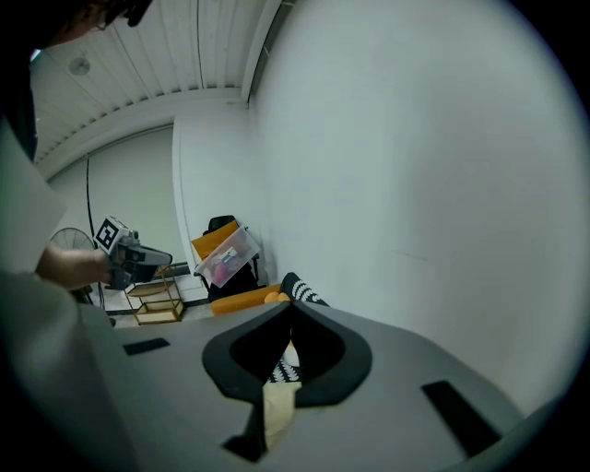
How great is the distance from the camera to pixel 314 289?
0.790 metres

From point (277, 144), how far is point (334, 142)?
2.224 feet

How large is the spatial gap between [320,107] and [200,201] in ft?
5.313

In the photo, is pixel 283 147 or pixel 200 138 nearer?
pixel 283 147

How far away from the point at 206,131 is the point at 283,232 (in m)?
1.692

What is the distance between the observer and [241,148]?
1.570 metres

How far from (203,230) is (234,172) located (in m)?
0.807

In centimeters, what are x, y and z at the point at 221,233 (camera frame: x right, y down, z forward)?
(-78.5, 0.7, 140.2)

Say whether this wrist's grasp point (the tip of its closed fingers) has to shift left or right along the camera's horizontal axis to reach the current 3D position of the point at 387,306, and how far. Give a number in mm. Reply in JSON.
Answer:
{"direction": "right", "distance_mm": 295}

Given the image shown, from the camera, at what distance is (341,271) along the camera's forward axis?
1.795 feet

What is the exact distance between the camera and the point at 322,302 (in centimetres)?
68.3

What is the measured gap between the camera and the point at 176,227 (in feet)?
4.860

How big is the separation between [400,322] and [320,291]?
45.9cm

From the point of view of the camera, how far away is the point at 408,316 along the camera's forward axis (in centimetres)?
28.7

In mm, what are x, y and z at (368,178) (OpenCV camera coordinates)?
(215, -159, 363)

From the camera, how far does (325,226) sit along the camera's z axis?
1.984ft

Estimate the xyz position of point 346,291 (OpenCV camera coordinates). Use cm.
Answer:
(21.5, 24.4, 53.4)

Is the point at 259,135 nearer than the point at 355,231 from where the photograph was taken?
No

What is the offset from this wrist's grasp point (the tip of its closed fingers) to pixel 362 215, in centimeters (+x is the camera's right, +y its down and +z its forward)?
(22.2, -10.9, 30.4)

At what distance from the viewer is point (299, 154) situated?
706 mm

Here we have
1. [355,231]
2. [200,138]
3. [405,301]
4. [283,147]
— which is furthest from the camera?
[200,138]

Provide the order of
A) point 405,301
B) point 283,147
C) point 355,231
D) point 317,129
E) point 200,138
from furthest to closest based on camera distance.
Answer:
point 200,138 → point 283,147 → point 317,129 → point 355,231 → point 405,301

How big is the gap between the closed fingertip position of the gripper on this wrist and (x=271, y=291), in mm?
1046

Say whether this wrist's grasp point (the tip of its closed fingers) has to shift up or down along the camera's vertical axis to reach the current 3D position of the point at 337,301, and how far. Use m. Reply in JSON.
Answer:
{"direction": "down", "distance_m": 0.269}

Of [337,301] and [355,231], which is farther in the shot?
[337,301]

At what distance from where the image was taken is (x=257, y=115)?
1.402 metres

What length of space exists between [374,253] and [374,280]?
94 millimetres
